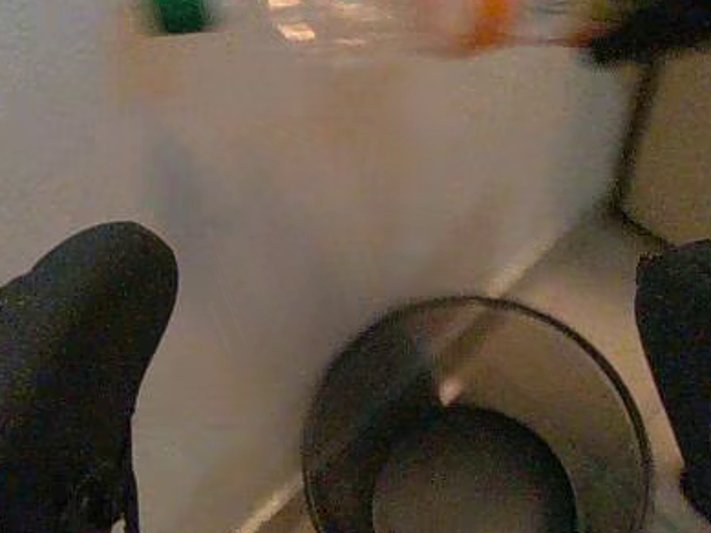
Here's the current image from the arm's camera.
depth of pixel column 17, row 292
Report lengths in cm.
7.8 centimeters

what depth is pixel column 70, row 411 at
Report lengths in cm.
7.2 centimeters

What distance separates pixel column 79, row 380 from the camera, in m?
0.074 meters

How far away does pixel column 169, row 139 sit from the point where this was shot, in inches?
13.3 inches

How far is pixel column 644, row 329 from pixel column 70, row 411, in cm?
7.3 centimeters

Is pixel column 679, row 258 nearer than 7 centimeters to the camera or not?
no

